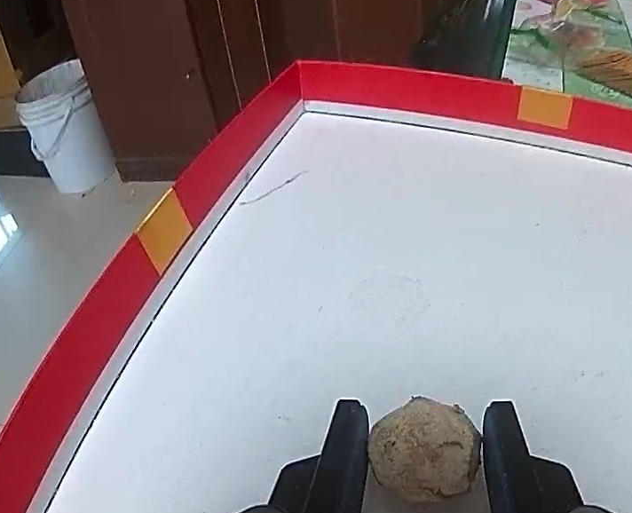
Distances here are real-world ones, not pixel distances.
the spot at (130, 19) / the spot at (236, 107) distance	40 centimetres
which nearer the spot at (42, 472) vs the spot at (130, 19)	the spot at (42, 472)
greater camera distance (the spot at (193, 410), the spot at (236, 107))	the spot at (236, 107)
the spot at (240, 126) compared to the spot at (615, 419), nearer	the spot at (615, 419)
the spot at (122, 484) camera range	15 centimetres
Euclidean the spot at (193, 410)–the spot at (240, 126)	12 centimetres
